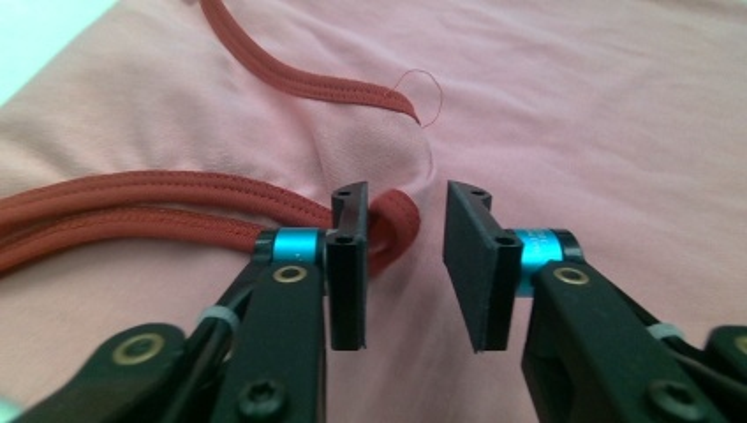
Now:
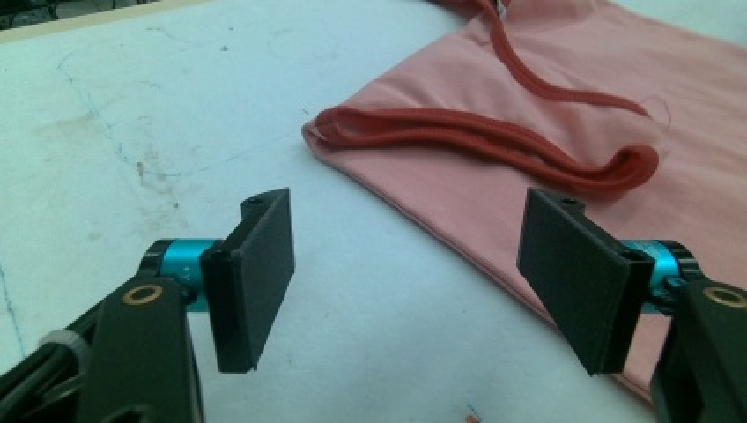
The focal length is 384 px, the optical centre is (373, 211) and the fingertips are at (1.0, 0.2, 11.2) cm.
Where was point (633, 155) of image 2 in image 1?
[381, 218]
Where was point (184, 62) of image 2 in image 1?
out of view
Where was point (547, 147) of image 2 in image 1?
[275, 200]
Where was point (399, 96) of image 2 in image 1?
[16, 164]
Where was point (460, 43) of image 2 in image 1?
[140, 14]
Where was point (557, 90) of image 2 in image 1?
[290, 76]
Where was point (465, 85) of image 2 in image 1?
[138, 111]
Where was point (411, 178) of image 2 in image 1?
[61, 329]
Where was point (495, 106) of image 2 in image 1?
[190, 142]
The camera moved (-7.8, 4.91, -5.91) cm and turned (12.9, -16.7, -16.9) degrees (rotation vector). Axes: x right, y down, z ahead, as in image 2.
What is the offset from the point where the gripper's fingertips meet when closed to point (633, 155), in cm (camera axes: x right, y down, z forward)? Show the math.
Match in image 1: (381, 218)
Lens distortion: small
Corrected for the turn = (381, 218) rotated by (-12.9, 16.7, 16.9) degrees = (482, 328)
Parallax in y = 328 - 155 = 173 px
Pixels from centre = 328 - 211 = 117 px
Depth = (focal length * move down - pixels from centre * move ahead) / parallax = (384 * 4.91 - 117 * (-5.91)) / 173 = (1885.44 - (-691.47)) / 173 = 2576.91 / 173 = 14.9 cm
Right of the camera = (x - centre x) * depth / focal length = (633 - 373) * 14.9 / 384 = 10.1 cm
Down from the camera = (y - centre y) * depth / focal length = (155 - 211) * 14.9 / 384 = -2.2 cm
Offset = (right, down, depth) - fingertips = (10.1, -2.2, 14.9) - (1.0, 0.2, 11.2) = (9.1, -2.4, 3.7) cm
Between the fingers? no
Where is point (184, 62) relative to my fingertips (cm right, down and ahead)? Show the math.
Match in image 1: out of view, so can't triangulate
Estimated depth: about 25.0 cm
Right of the camera: about -12.5 cm
Down from the camera: about -9.8 cm
Offset = (right, down, depth) - fingertips = (-12.5, -9.8, 25.0) - (1.0, 0.2, 11.2) = (-13.5, -10.0, 13.8) cm
Between the fingers? no
